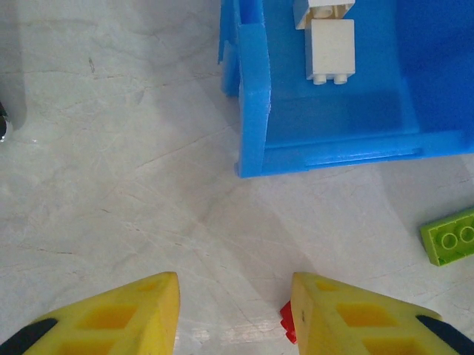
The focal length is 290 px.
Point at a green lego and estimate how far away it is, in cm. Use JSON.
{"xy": [448, 237], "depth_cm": 22.9}
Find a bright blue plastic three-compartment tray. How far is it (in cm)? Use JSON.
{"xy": [405, 105], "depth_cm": 22.4}
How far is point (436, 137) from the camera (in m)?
0.174
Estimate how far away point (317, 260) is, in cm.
23.0
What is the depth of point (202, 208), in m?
0.221
